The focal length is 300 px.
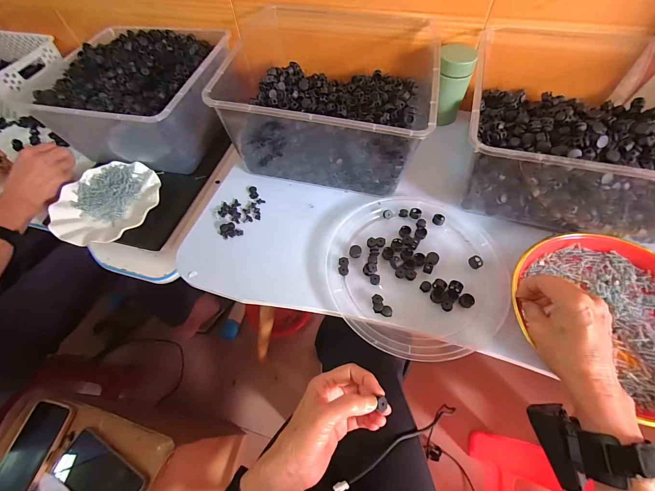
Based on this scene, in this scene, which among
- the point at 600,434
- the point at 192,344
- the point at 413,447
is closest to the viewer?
the point at 600,434

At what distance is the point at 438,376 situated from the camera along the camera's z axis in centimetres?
98.7

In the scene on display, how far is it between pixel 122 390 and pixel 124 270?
0.616 meters

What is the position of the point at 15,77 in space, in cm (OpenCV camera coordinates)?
(-72.7, -39.3, 69.7)

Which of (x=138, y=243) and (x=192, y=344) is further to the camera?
(x=192, y=344)

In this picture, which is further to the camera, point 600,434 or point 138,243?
point 138,243

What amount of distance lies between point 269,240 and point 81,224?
1.167 feet

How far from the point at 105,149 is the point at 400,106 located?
588 mm

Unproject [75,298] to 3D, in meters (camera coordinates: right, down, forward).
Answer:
(-0.600, 0.127, 0.711)

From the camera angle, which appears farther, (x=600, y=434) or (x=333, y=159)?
(x=333, y=159)

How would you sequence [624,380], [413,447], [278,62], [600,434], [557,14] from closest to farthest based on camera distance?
[600,434]
[624,380]
[413,447]
[557,14]
[278,62]

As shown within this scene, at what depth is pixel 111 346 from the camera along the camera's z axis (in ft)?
3.375

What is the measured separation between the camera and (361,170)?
0.441 meters

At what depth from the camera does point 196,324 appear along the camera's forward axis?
1041 mm

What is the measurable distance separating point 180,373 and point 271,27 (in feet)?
3.290

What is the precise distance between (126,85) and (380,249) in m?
0.597

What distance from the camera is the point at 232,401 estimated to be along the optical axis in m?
0.953

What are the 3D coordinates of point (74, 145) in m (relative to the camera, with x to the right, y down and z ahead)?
(-0.504, -0.199, 0.595)

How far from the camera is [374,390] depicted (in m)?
0.296

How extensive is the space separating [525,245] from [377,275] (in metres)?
0.216

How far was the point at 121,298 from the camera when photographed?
0.983m

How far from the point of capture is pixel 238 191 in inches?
19.20

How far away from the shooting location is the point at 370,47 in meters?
0.555
